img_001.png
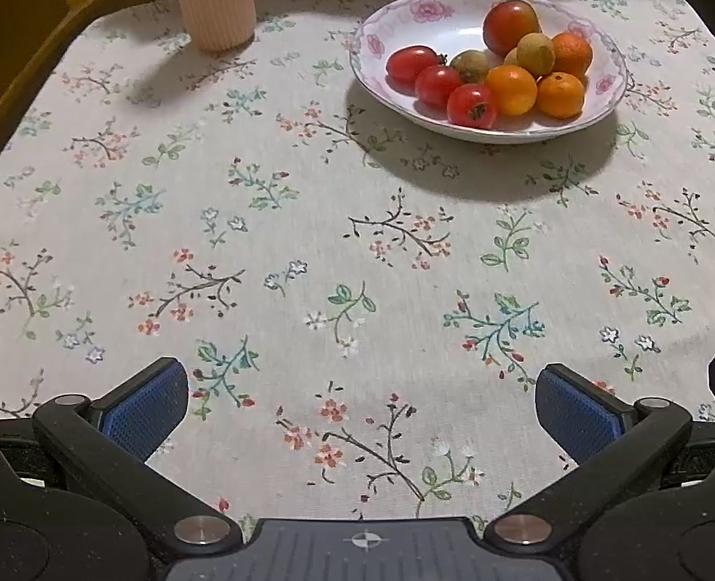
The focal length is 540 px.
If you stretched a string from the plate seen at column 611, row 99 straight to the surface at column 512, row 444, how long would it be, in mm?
205 millimeters
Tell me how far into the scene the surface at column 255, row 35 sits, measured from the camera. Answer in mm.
399 millimeters
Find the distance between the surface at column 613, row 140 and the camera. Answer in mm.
302 millimeters
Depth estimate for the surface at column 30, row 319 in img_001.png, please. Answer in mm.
251 millimeters
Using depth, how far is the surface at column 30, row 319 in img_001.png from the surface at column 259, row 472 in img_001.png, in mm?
150 millimeters
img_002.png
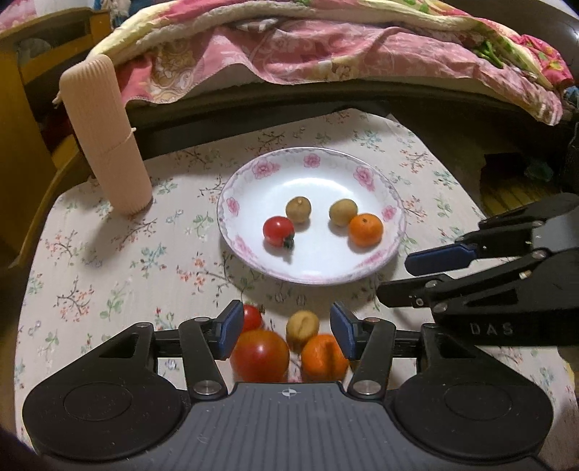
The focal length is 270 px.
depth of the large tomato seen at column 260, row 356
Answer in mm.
161 millimeters
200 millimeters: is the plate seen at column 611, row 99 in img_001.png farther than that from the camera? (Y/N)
Y
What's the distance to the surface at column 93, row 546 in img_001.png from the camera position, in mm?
56 millimeters
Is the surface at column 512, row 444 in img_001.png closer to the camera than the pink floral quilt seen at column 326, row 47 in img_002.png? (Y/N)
Y
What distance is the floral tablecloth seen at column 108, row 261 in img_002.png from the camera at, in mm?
241 millimeters
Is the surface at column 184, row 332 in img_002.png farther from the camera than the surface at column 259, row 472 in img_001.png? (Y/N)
N
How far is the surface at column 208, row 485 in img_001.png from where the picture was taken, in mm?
207 millimeters
